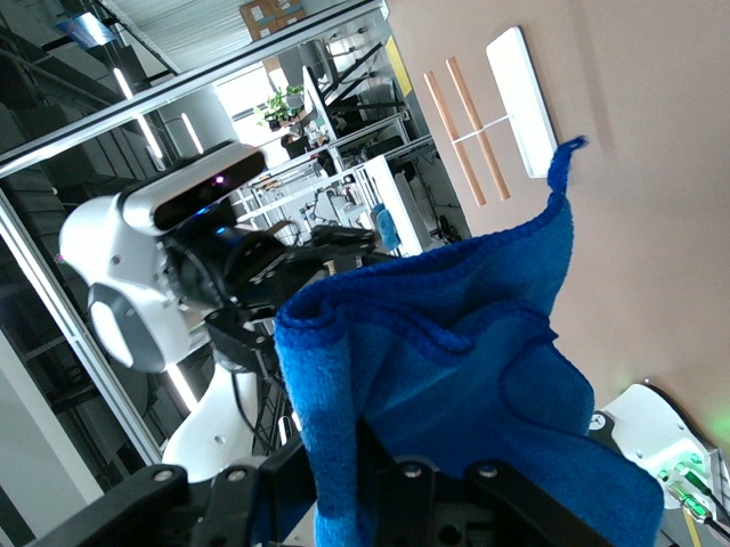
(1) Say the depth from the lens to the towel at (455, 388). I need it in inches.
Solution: 5.3 in.
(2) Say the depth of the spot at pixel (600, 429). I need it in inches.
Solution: 28.4 in.
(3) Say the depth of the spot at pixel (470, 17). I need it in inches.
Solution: 30.7 in.
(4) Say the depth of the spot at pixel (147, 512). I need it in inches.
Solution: 3.8 in.
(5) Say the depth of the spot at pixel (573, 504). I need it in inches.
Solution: 4.6 in.
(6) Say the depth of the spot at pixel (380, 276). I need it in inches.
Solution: 4.7 in.
